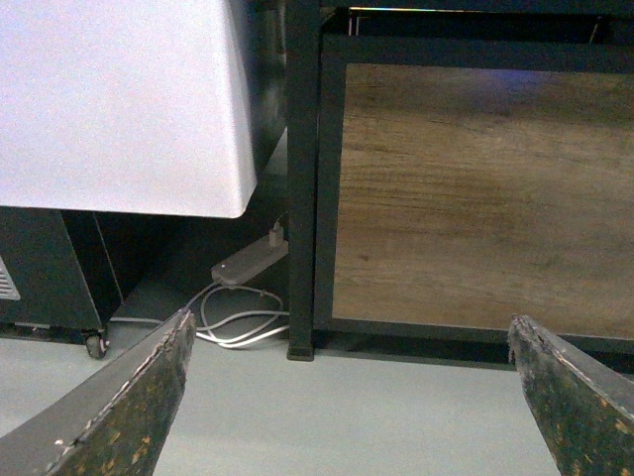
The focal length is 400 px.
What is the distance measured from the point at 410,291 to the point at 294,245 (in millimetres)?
198

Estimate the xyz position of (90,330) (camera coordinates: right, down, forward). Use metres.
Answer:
(-0.445, 0.175, 0.771)

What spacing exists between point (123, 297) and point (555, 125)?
2.644 feet

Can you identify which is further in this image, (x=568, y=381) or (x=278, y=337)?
(x=278, y=337)

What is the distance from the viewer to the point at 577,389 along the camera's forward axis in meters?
0.077

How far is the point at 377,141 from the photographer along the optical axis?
49.8cm

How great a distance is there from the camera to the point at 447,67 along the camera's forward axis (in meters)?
0.446

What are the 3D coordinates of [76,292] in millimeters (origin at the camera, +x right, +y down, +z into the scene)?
(-442, 92, 721)

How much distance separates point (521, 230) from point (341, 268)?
26.3 centimetres

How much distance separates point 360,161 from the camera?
1.687 ft

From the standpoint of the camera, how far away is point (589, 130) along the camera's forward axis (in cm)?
46.7

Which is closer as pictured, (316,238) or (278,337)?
(316,238)

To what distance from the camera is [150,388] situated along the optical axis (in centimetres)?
7.8

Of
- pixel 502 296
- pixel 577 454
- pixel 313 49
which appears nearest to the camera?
pixel 577 454

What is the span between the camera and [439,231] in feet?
1.840

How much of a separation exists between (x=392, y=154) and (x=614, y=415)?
0.462 m

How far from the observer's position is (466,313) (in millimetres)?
642

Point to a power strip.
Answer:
(247, 264)

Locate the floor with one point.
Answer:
[375, 416]
